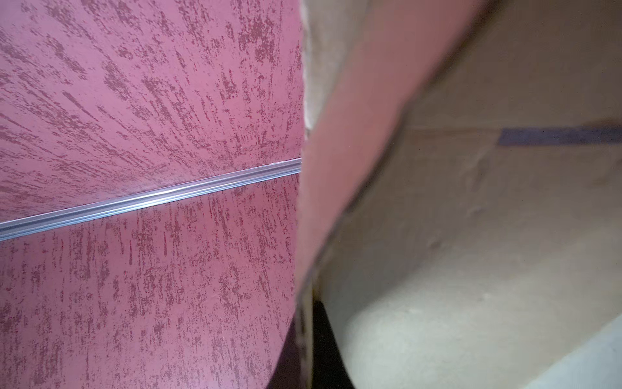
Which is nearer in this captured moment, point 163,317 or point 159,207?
point 163,317

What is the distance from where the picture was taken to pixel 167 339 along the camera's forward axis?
0.561m

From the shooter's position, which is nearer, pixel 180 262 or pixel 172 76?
pixel 172 76

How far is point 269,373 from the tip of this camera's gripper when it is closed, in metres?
0.630

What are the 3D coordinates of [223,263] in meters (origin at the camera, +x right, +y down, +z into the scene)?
(-0.244, 0.202, 0.634)

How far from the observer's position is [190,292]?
23.62 inches

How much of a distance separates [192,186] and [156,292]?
284 mm

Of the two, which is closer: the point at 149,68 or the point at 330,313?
the point at 330,313

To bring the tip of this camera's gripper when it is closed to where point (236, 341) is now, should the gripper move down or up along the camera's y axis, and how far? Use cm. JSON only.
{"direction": "down", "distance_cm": 33.1}

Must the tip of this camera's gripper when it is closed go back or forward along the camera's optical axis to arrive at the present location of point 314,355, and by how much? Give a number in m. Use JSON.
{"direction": "back", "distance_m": 0.029}

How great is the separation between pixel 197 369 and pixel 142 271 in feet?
0.921

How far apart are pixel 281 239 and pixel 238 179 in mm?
224

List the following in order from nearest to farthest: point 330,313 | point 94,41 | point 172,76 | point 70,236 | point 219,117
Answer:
point 330,313 < point 94,41 < point 172,76 < point 219,117 < point 70,236

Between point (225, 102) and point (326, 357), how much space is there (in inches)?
16.65

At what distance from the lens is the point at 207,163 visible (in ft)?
1.925

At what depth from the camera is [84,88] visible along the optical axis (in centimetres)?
29.9

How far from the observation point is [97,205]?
1.983 feet

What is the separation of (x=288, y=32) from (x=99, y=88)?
0.906 ft

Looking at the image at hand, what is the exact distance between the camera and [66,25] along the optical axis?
0.232 m

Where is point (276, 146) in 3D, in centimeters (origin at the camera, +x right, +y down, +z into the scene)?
(-8.5, -11.1, 61.8)

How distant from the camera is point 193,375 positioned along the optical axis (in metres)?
0.547

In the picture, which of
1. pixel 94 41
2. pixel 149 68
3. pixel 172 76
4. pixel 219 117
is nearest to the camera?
pixel 94 41

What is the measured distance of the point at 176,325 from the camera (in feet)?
1.878

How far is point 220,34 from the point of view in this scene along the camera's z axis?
0.290 m

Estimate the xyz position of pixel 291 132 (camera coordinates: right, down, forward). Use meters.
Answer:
(-0.041, -0.137, 0.573)

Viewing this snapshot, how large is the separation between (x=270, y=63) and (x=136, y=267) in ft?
2.026

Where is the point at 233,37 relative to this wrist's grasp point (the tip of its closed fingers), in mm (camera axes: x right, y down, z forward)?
(-100, -245, 206)
